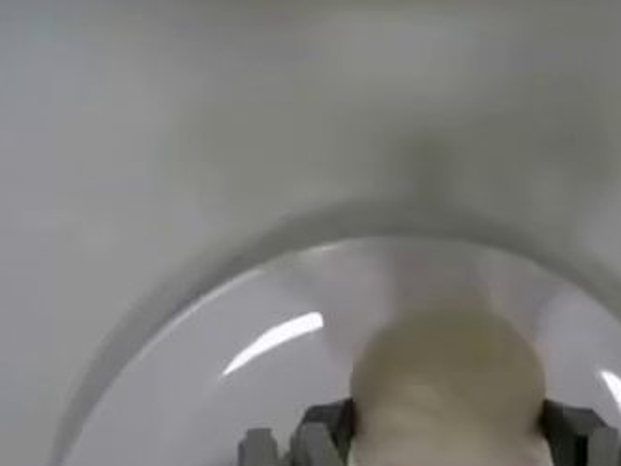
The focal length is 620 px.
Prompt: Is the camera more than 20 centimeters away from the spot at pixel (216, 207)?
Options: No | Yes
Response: Yes

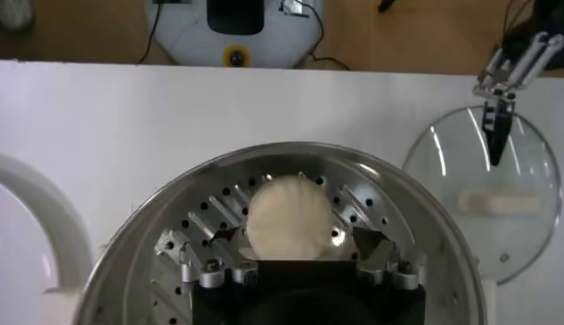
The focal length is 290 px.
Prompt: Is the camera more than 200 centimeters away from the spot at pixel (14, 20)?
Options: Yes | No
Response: No

